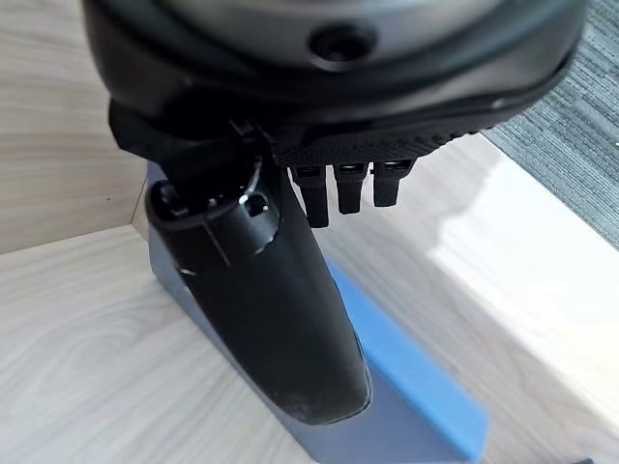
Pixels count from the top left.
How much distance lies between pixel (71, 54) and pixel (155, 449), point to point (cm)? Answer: 31.6 cm
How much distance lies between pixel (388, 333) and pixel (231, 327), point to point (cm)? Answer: 17.3 cm
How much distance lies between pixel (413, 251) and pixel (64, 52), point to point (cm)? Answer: 32.1 cm
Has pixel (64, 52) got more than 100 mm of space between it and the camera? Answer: yep
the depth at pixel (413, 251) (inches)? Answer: 10.6 in
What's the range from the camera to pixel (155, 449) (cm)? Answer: 23.6 cm
